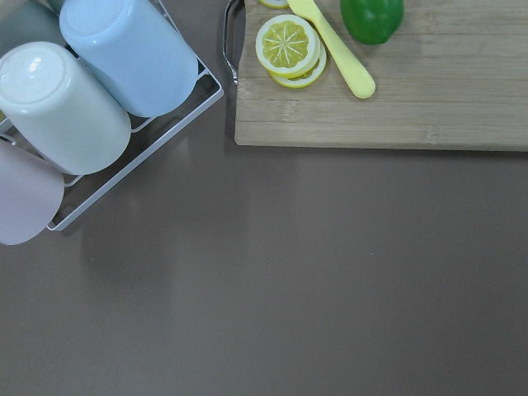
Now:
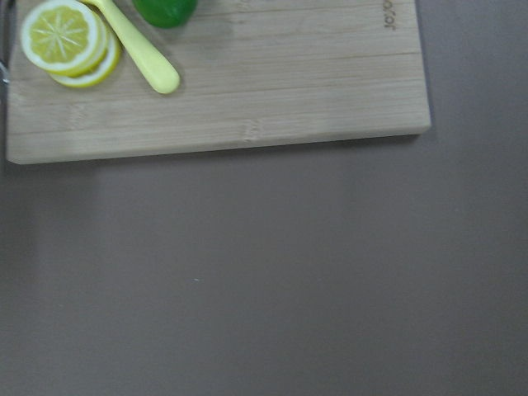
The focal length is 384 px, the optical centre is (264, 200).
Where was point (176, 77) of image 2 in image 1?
[373, 86]
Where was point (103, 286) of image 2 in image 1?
[295, 248]
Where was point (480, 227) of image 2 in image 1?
out of view
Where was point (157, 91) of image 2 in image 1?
[357, 96]
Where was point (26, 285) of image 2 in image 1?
[236, 240]
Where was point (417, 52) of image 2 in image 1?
out of view
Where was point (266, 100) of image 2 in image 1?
[446, 110]
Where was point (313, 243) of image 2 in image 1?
[472, 236]
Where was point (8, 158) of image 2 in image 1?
[235, 140]
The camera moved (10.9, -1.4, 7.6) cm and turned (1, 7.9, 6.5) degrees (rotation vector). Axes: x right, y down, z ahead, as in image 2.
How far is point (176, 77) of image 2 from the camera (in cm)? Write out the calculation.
Match in image 1: (373, 86)
Lens distortion: small
Corrected for the turn = (373, 86) rotated by (-1, -7.9, -6.5) degrees = (305, 88)
Parallax in x = 305 − 176 = 129 px
Pixels from centre = 305 − 264 = 41 px
Depth = (focal length × move right − pixels from centre × move ahead) / parallax = (384 × 10.9 − 41 × 7.6) / 129 = (4185.6 − 311.6) / 129 = 3874 / 129 = 30.0 cm
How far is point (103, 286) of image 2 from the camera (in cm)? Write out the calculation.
Match in image 1: (295, 248)
Lens distortion: small
Corrected for the turn = (295, 248) rotated by (-1, -7.9, -6.5) degrees = (248, 254)
Parallax in x = 248 − 103 = 145 px
Pixels from centre = 248 − 264 = -16 px
Depth = (focal length × move right − pixels from centre × move ahead) / parallax = (384 × 10.9 − (-16) × 7.6) / 145 = (4185.6 − (-121.6)) / 145 = 4307.2 / 145 = 29.7 cm
